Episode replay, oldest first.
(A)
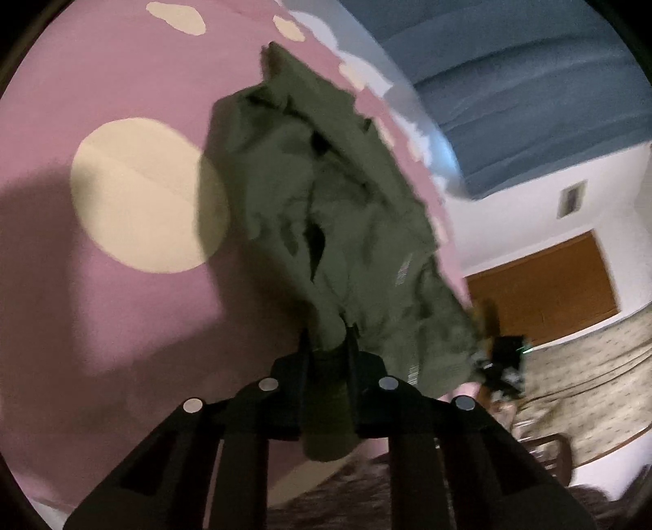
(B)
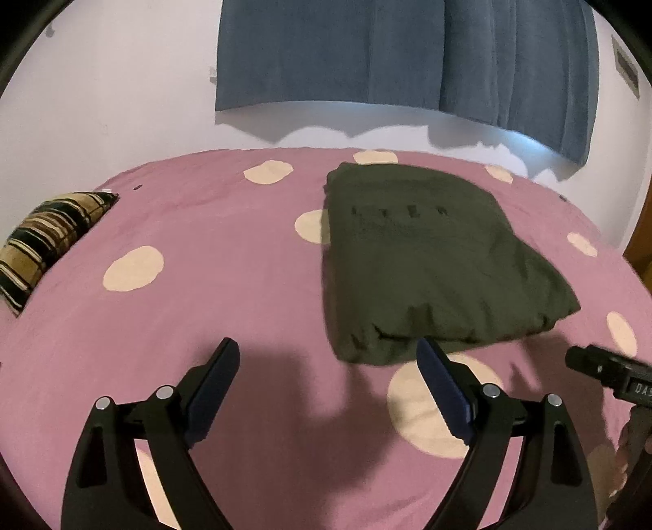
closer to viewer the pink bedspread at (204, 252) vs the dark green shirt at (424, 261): The dark green shirt.
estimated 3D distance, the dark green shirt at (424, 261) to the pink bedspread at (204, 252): 26.0 cm.
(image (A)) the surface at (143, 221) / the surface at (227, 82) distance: 18.7 cm.
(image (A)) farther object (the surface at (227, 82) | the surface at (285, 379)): The surface at (227, 82).
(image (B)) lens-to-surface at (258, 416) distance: 15.6 cm.
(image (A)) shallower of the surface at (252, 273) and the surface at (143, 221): The surface at (143, 221).
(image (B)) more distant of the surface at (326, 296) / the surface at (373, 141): The surface at (373, 141).
